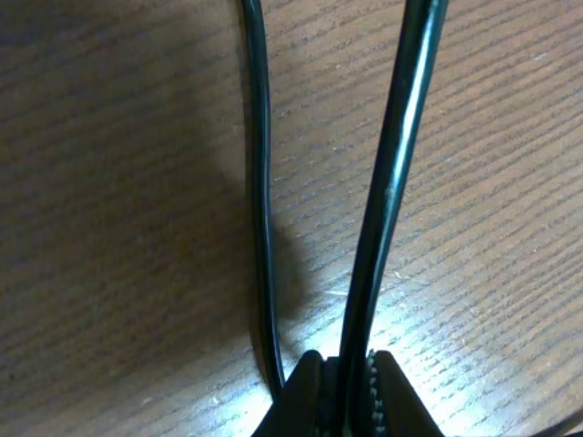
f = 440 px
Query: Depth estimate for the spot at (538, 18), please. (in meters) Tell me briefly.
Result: The camera is separated from the spot at (538, 18) by 0.124 m.
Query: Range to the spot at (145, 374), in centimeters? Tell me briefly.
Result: Seen from the camera, the spot at (145, 374) lies at a depth of 11.1 cm.
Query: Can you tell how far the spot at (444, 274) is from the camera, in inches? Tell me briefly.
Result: The spot at (444, 274) is at a depth of 4.9 in.
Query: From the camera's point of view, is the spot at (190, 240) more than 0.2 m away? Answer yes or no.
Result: no
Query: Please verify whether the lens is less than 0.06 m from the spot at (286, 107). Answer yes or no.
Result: no
